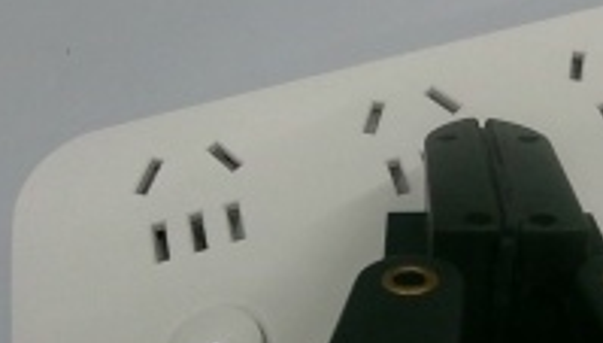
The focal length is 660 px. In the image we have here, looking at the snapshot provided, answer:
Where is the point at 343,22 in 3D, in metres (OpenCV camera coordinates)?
(0.013, -0.042, 0.190)

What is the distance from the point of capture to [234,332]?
10.5 centimetres

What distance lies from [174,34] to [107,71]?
21 millimetres

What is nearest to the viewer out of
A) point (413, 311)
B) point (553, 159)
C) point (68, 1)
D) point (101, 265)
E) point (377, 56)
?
point (413, 311)

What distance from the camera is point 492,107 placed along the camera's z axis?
0.124 meters

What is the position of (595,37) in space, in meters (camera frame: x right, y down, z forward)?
(0.061, -0.028, 0.130)

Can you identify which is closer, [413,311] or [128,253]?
[413,311]

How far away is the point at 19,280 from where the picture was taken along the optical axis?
4.74 inches

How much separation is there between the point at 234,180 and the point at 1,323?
0.066 metres

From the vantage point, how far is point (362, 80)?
0.133 meters

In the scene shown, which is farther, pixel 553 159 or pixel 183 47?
pixel 183 47

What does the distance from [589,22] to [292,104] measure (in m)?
0.065

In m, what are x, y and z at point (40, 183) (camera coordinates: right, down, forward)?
(-0.046, 0.003, 0.132)

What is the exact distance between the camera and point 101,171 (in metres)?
0.131

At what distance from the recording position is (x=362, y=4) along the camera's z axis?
19.4cm

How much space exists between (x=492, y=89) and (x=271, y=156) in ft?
0.146

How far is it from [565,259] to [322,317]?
4.2cm

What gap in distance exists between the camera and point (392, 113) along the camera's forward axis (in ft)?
0.415

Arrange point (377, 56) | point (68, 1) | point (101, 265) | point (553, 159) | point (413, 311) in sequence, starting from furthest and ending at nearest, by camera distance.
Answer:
point (68, 1)
point (377, 56)
point (101, 265)
point (553, 159)
point (413, 311)

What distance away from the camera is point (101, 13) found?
20.8 cm

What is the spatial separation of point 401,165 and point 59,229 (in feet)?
0.200

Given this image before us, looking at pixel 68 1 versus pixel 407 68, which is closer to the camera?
pixel 407 68

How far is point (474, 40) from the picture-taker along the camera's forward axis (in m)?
0.135
